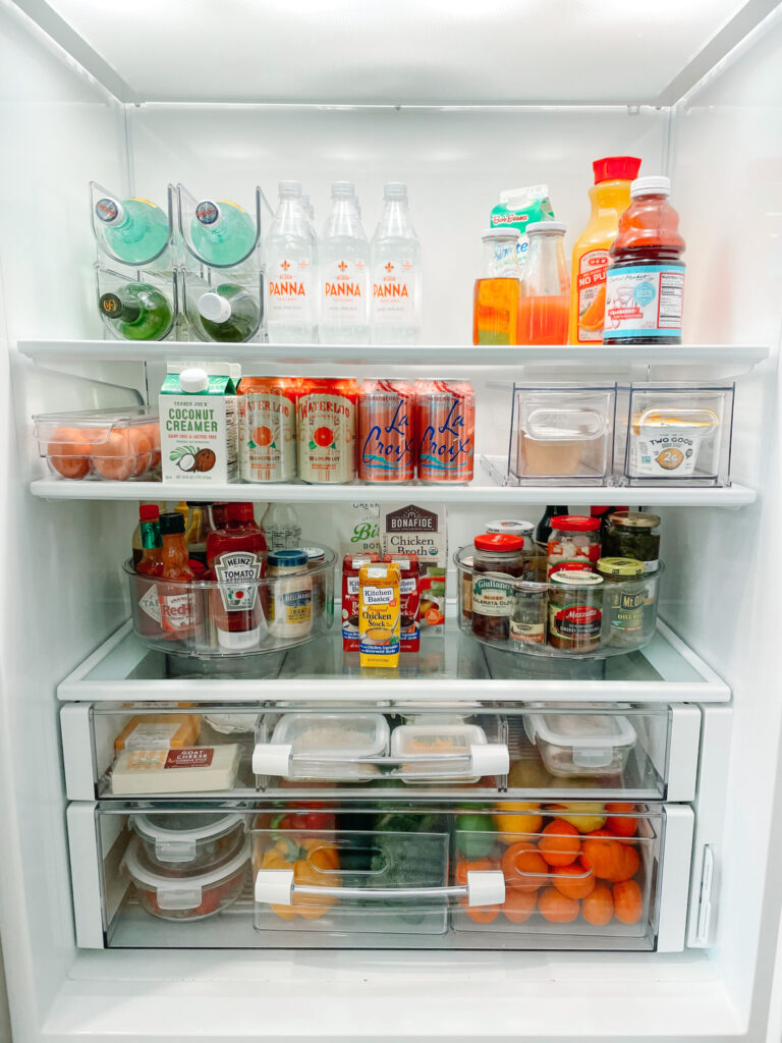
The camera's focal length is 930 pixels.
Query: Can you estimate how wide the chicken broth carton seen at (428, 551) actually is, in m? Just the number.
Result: 0.090
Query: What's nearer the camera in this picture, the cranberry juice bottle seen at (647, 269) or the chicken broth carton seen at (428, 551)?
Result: cranberry juice bottle
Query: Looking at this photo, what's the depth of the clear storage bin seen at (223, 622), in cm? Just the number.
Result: 117.4
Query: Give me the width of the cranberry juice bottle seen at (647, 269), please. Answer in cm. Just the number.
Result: 8.4
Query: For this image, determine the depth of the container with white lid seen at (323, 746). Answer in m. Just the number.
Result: 1.158
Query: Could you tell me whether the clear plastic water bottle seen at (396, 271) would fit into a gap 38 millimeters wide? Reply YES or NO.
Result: NO
